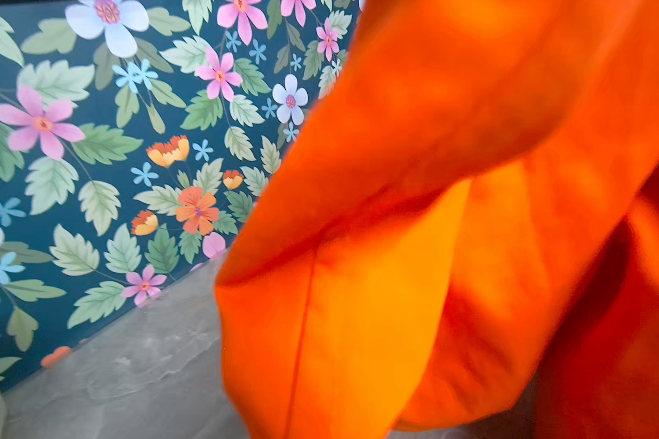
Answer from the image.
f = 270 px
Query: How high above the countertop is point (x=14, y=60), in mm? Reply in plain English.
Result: Its height is 309 mm.
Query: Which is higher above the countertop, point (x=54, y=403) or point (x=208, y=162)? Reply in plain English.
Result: It's point (x=208, y=162).
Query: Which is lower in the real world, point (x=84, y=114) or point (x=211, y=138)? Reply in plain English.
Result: It's point (x=211, y=138).
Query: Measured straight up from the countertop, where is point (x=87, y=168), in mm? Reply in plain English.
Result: Its height is 187 mm.
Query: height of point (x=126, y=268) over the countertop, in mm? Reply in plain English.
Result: It's 45 mm up.
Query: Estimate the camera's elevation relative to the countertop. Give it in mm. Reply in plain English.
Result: The camera is at 260 mm.
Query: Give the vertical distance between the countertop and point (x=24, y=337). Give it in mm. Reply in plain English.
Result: It's 33 mm up.
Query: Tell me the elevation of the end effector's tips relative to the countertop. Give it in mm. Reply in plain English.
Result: The drop is 169 mm.
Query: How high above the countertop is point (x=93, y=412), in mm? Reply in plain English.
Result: Its height is 0 mm.
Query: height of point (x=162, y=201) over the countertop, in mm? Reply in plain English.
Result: Its height is 108 mm.
